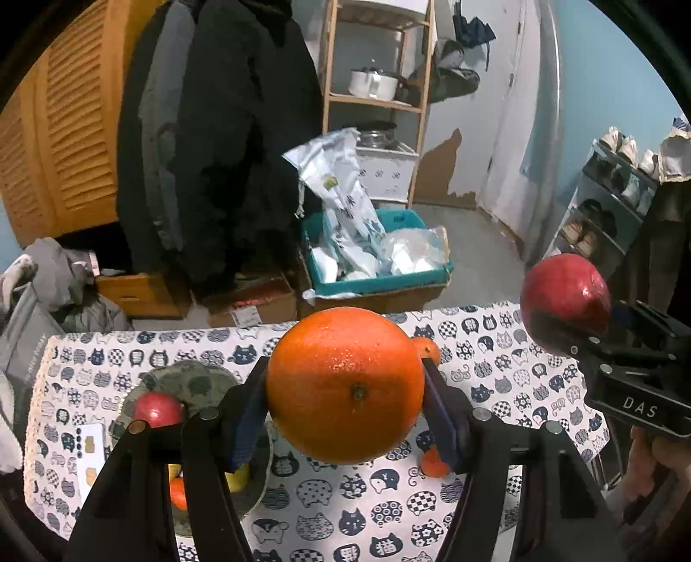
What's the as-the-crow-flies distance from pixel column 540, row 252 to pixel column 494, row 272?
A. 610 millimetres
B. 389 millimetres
B.
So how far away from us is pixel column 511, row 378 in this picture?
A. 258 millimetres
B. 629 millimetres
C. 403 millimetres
C.
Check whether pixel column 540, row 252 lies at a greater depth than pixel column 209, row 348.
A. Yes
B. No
A.
